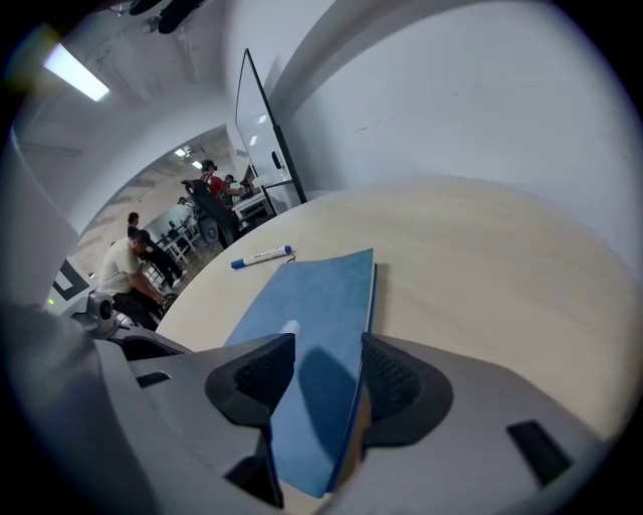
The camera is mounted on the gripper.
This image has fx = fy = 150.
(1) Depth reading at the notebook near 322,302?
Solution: 5.9 inches
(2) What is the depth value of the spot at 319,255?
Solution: 9.6 inches
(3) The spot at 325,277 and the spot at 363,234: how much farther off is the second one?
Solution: 3.1 inches
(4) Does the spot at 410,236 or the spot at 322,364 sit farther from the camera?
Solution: the spot at 410,236
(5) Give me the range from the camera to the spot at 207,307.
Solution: 9.0 inches
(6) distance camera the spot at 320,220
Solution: 15.0 inches
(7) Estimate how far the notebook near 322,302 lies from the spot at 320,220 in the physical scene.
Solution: 10.6 inches
